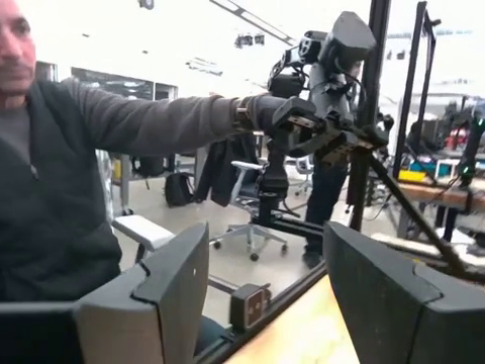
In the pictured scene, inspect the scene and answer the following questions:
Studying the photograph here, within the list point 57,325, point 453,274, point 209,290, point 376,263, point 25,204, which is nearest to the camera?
point 57,325

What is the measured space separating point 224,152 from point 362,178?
88.80 inches

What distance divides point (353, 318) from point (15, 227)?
2.062 ft

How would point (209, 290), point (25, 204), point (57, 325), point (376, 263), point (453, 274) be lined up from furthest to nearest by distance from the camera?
point (209, 290) > point (453, 274) > point (25, 204) > point (376, 263) > point (57, 325)

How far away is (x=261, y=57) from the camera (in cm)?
557.2

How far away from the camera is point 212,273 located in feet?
8.304

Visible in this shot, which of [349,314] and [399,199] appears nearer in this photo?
[349,314]

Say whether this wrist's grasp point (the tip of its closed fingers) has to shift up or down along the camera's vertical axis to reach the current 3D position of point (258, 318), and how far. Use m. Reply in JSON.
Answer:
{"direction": "down", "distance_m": 0.172}

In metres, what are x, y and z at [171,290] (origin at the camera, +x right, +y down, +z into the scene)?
(-0.014, 0.021, 0.065)

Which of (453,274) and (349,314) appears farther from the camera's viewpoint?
(453,274)

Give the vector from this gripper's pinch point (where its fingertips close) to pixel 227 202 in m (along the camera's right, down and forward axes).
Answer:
(-0.140, 0.164, 2.809)

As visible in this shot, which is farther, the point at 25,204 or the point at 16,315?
the point at 25,204

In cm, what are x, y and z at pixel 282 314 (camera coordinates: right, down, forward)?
(6.0, 20.0, 49.6)

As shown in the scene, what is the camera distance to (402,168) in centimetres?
212.7

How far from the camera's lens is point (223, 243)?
10.532ft

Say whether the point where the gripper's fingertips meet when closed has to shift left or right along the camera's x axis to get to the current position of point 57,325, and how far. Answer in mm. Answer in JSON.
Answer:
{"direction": "left", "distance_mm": 28}

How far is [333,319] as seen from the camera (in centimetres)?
49.3

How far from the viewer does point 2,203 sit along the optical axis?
1.778ft

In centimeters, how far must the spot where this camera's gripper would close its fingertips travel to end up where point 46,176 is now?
61.6

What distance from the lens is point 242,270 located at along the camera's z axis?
2.628m

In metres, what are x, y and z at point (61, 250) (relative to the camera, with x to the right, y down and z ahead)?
(-0.340, 0.128, 0.610)

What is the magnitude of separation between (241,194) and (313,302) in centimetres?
242.4

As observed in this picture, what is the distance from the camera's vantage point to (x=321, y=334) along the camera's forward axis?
454 millimetres

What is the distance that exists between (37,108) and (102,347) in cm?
68.2

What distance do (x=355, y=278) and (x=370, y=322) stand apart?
0.011 metres

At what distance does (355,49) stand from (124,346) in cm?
51.7

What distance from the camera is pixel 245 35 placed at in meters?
5.439
